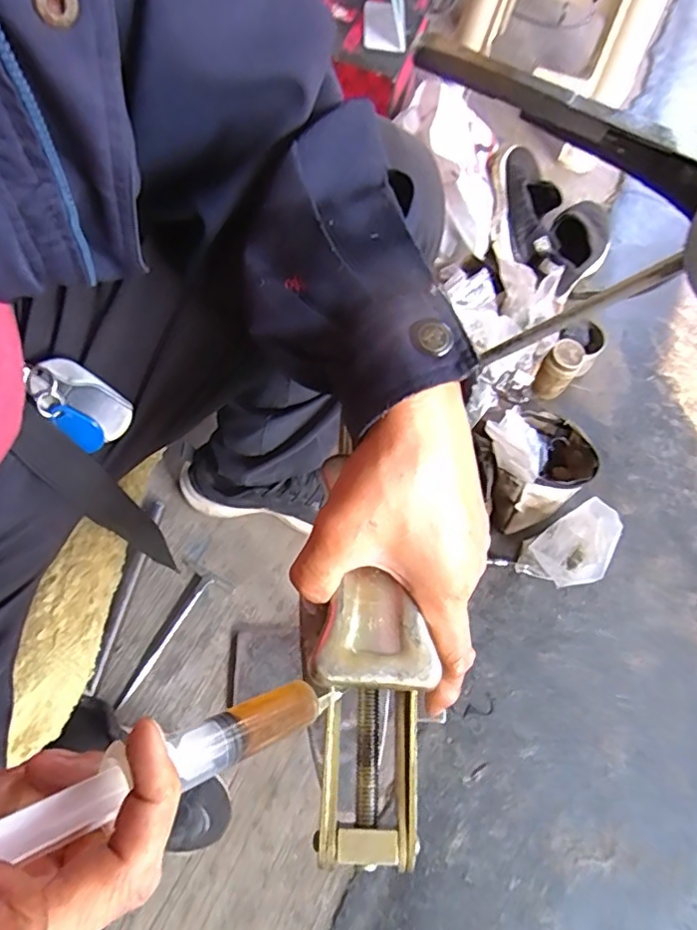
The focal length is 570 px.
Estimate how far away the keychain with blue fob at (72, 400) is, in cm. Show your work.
Endpoints: (27, 366), (119, 439)
Physical size ~ 7.6 cm
Size in pixels = sqrt((119 - 27)**2 + (439 - 366)**2) = 117 px
Distance = focal length * physical size / size in pixels = 570 * 7.6 / 117 = 37.0 cm
